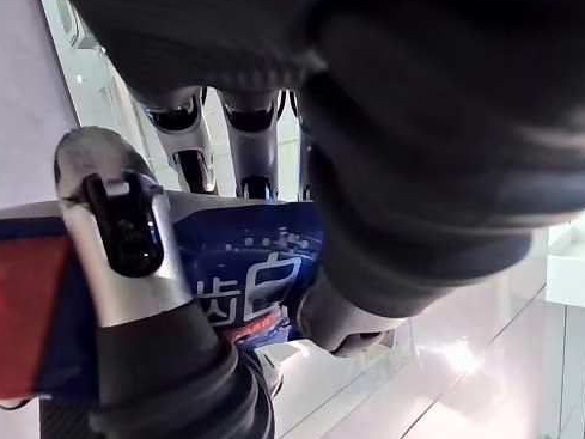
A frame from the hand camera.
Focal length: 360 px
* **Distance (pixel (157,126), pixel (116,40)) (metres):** 0.059
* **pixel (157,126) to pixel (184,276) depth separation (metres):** 0.050
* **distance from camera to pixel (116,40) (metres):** 0.067
